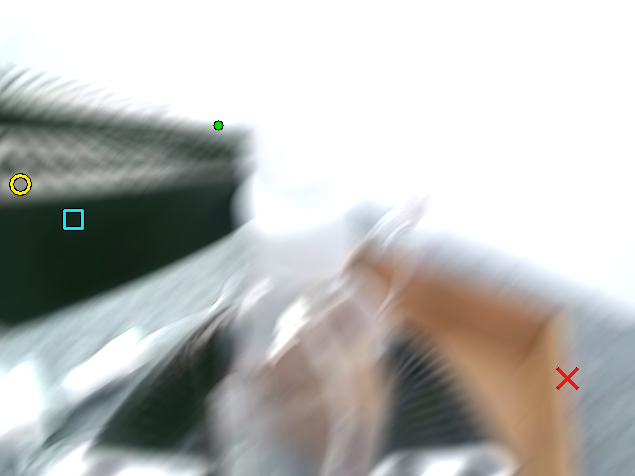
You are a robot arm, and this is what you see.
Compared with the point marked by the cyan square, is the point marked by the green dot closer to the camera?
Nope.
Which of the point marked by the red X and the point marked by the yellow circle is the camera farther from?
The point marked by the red X.
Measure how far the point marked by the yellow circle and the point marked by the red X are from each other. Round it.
28 cm.
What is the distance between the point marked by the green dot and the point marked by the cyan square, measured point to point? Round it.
63 cm.
